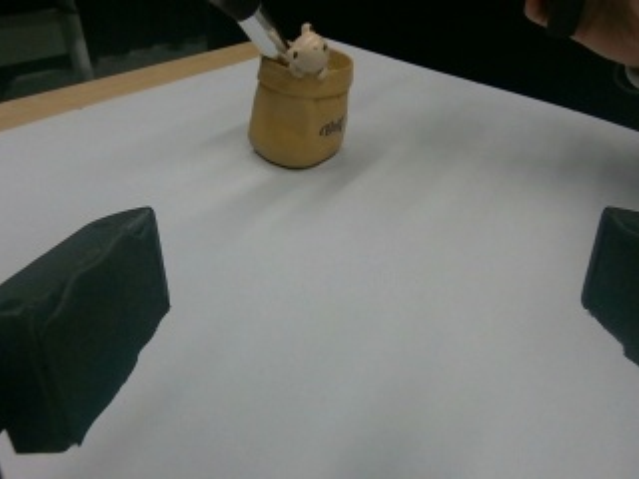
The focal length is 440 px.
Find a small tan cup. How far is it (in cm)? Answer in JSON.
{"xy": [298, 120], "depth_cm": 32.9}
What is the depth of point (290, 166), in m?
0.350
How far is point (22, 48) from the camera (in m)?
1.511
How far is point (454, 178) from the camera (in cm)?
37.8
